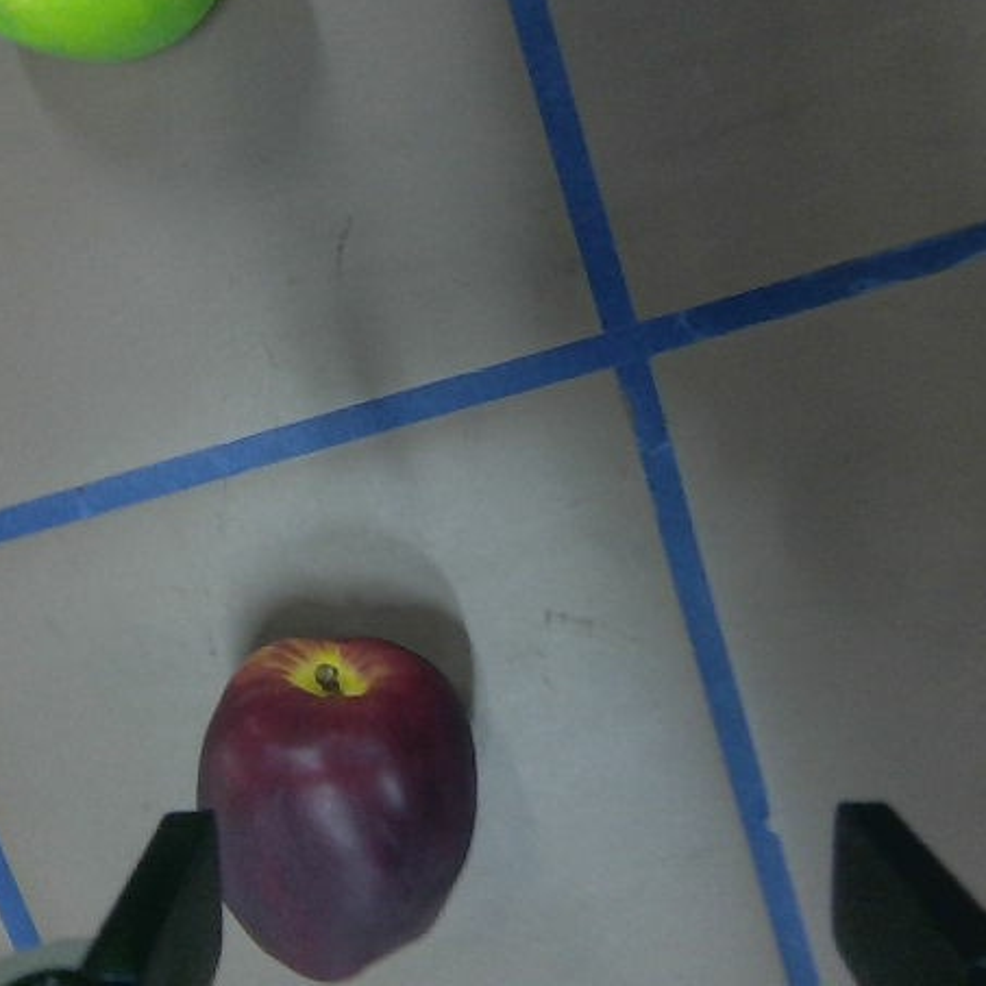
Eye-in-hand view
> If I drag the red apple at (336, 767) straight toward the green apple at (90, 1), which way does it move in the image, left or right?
left
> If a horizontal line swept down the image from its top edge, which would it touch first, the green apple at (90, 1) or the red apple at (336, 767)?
the green apple
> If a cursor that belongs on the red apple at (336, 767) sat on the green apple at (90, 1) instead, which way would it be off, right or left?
left
